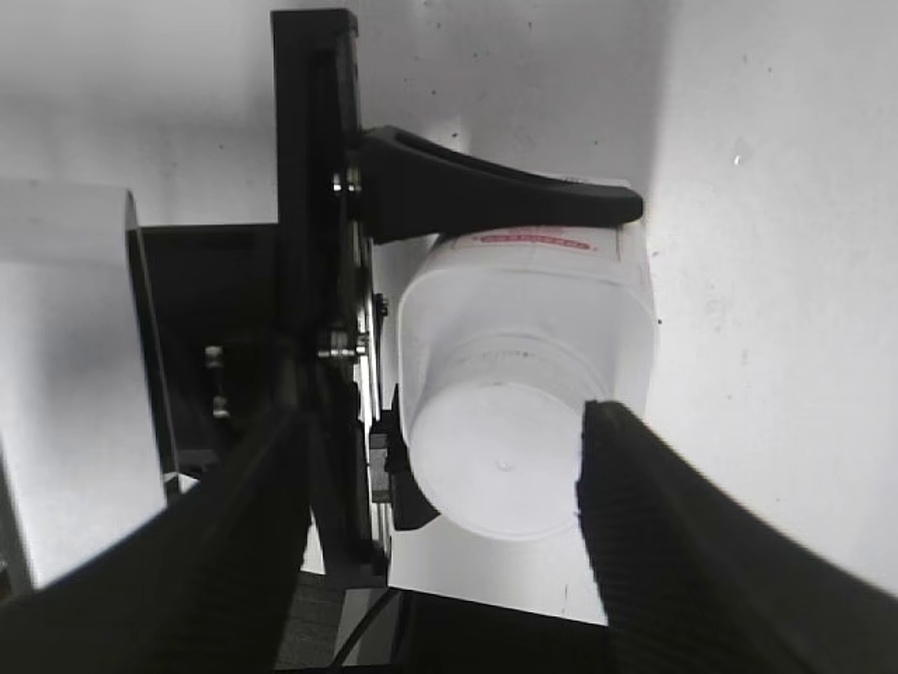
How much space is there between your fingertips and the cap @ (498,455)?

0.4 inches

